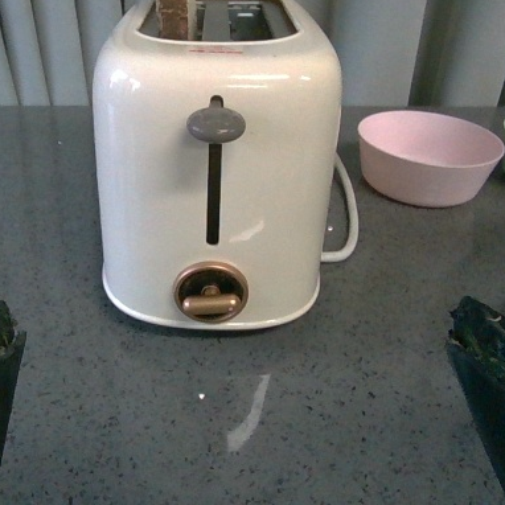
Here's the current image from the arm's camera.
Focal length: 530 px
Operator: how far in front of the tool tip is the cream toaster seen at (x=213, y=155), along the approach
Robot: About 13.8 centimetres along the axis.
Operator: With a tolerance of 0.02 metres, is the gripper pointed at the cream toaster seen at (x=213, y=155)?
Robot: No
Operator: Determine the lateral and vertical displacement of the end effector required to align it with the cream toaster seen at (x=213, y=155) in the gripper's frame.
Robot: Shift 0.8 centimetres to the right and 3.4 centimetres down.
